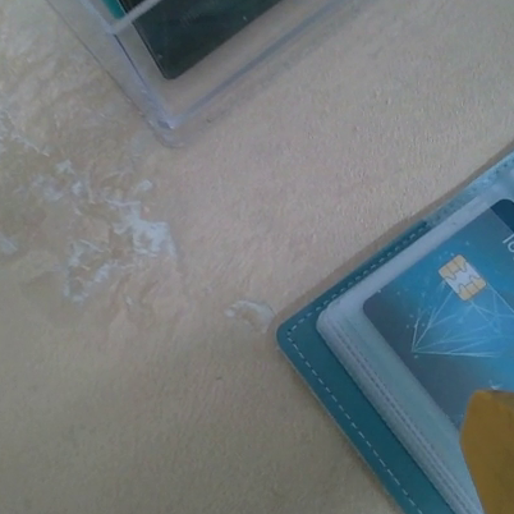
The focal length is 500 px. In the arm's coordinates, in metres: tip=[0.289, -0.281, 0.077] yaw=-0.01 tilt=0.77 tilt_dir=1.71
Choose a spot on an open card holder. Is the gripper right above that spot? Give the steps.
Open card holder: pixel (307, 347)
Going straight down, the gripper lands at: (236, 408)
Error right in the image ≈ 0.021 m
Error up in the image ≈ 0.018 m
Image right, in the arm's axes = (cos(yaw), sin(yaw)) = (cos(-0.01), sin(-0.01)) = (1.000, -0.010)
Image up, in the arm's axes = (-sin(yaw), cos(yaw)) = (0.010, 1.000)
Move = error right · image right + error up · image up = 0.021 · (1.000, -0.010) + 0.018 · (0.010, 1.000) = (0.021, 0.018) m
Target = tip + move = (0.289, -0.281) + (0.021, 0.018) = (0.310, -0.263) m
Distance to move = √(0.021² + 0.018²) = 0.028 m
Lined up (within 0.02 m)? 0.028 ≥ 0.02, so no
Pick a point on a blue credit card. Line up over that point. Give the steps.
Blue credit card: pixel (467, 317)
Going straight down, the gripper lands at: (236, 408)
Error right in the image ≈ 0.065 m
Error up in the image ≈ 0.025 m
Image right, in the arm's axes = (cos(yaw), sin(yaw)) = (cos(-0.01), sin(-0.01)) = (1.000, -0.010)
Image up, in the arm's axes = (-sin(yaw), cos(yaw)) = (0.010, 1.000)
Move = error right · image right + error up · image up = 0.065 · (1.000, -0.010) + 0.025 · (0.010, 1.000) = (0.065, 0.024) m
Target = tip + move = (0.289, -0.281) + (0.065, 0.024) = (0.354, -0.257) m
Distance to move = √(0.065² + 0.024²) = 0.069 m
Lined up to begin with (within 0.02 m)? 0.069 ≥ 0.02, so no
